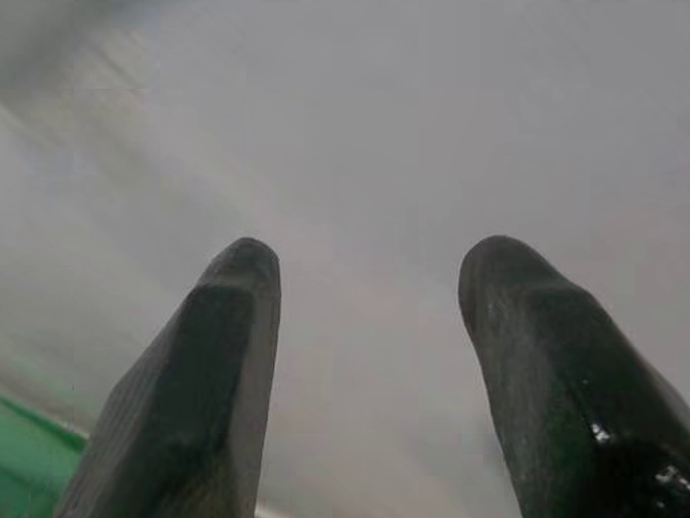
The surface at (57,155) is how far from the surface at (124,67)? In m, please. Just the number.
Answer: 0.100
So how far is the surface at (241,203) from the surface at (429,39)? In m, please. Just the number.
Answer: 0.115
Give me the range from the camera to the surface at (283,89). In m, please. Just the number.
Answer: 0.156
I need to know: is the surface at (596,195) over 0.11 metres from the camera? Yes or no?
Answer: yes
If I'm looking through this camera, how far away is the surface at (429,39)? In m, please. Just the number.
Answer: 0.123
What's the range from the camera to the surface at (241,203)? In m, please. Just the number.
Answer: 0.216
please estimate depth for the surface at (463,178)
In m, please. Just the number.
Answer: 0.152
